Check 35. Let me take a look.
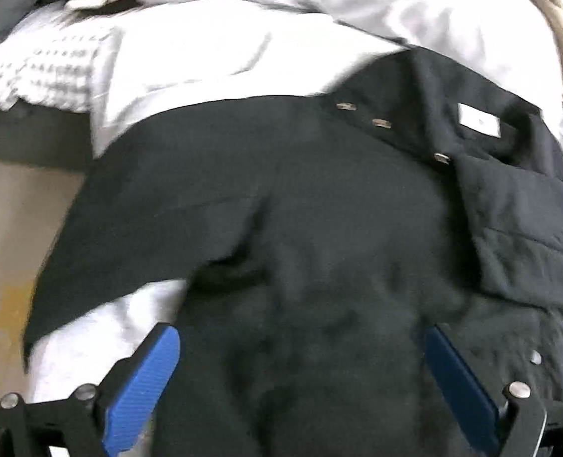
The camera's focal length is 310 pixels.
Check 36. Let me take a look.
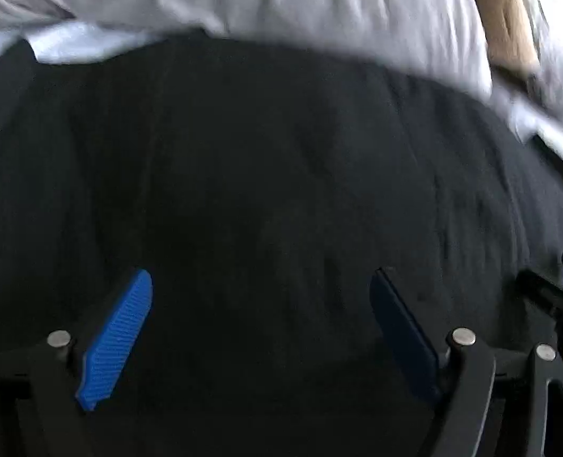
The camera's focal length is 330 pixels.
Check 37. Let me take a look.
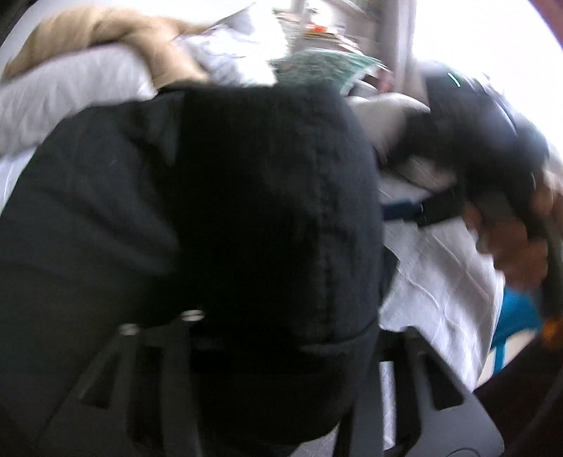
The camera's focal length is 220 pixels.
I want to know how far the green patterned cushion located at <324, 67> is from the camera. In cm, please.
60.2 centimeters
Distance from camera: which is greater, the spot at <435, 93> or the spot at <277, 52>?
the spot at <277, 52>
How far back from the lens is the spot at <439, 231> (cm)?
20.9 centimeters
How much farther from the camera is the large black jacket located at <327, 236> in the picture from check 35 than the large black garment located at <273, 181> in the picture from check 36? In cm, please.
6.0 centimeters
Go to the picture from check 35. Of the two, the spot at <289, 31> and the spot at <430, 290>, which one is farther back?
the spot at <289, 31>
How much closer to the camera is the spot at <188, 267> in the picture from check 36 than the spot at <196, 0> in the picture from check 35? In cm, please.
26.2 centimeters
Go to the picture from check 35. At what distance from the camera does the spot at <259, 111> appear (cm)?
27.3 centimeters
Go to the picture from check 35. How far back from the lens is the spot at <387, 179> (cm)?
25.8 centimeters
